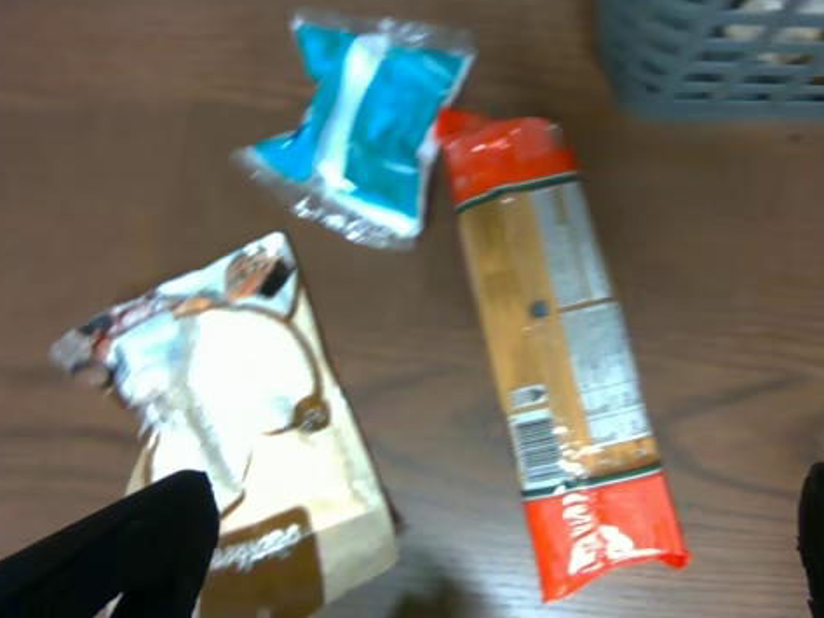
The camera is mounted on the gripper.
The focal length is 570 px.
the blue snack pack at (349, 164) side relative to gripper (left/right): Left
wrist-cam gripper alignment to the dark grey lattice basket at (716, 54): Right by 122 millimetres, up by 61 millimetres
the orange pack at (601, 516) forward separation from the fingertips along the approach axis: 160 millimetres
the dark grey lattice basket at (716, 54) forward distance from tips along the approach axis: 251 millimetres
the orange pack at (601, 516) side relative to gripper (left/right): Right
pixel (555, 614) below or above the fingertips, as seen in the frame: Below
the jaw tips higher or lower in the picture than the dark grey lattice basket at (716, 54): Lower
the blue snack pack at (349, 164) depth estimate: 330 millimetres
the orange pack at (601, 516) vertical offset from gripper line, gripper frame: Down by 172 millimetres
